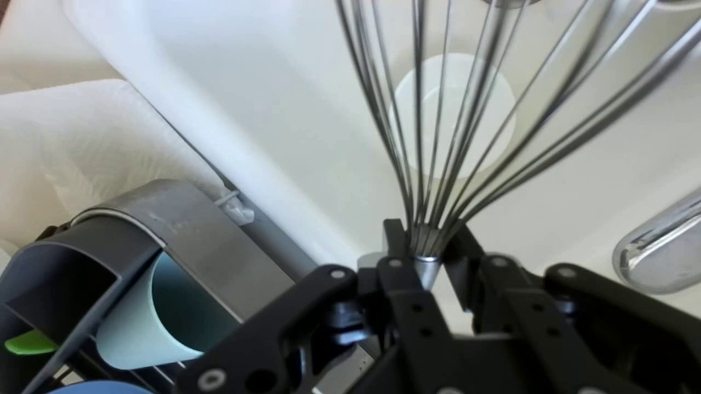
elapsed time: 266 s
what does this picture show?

A black gripper holding a metal wire whisk over a white sink, with a dish rack off to the left.

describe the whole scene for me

A black robotic gripper holds a wire whisk by its base, with the wires fanning out over a white sink. At the lower left is a grey dish rack holding a pale blue-green cup and other items, with white paper towel beside it. A shiny metal object is partly visible at the right edge.

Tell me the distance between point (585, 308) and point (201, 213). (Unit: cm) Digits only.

25.5

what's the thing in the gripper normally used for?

Beating or mixing food

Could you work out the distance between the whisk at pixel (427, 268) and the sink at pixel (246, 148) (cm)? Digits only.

23.4

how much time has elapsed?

266 s

